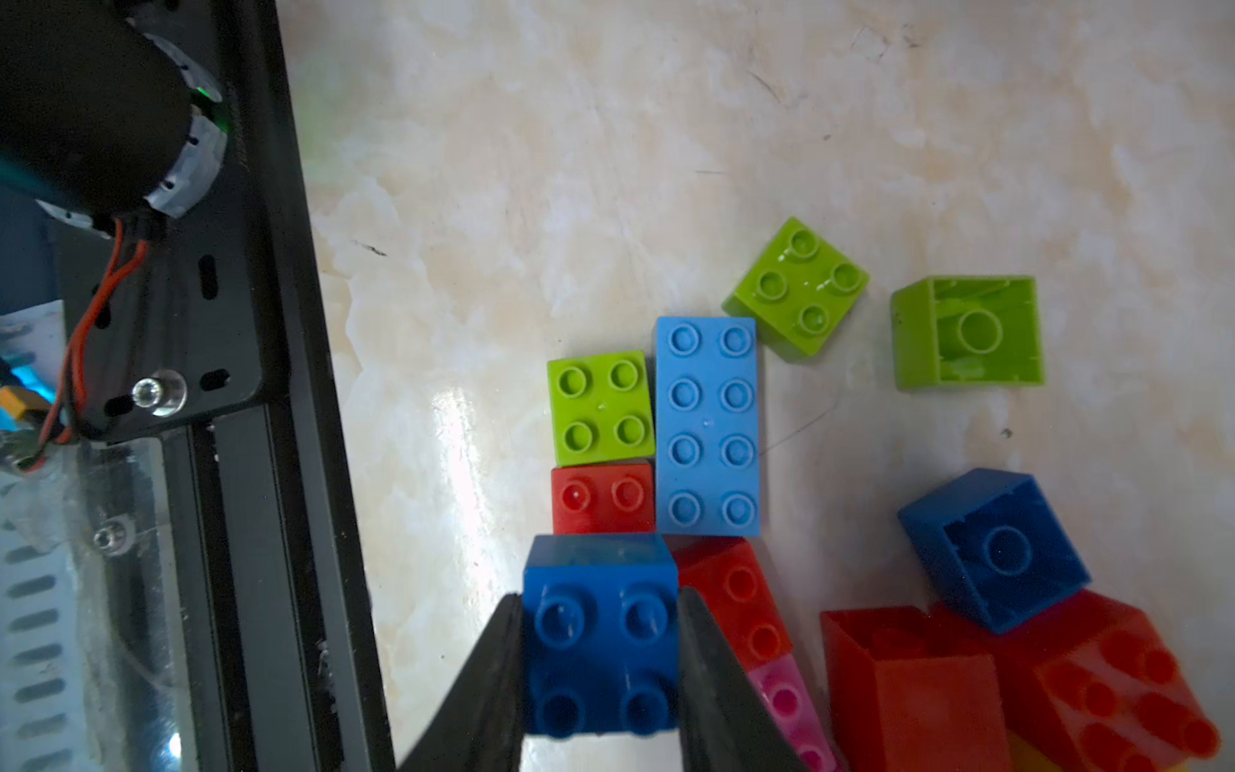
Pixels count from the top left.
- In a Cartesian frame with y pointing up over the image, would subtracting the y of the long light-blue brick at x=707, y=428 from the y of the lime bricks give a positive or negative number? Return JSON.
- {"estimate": "positive"}
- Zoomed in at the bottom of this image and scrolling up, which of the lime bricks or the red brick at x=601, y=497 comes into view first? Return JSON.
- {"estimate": "the red brick"}
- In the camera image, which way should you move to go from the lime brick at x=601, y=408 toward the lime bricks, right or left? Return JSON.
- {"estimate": "right"}
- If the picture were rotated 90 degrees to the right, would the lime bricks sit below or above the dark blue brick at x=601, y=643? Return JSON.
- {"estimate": "below"}
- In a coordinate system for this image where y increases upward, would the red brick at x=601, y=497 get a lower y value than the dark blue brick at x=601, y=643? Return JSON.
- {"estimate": "no"}
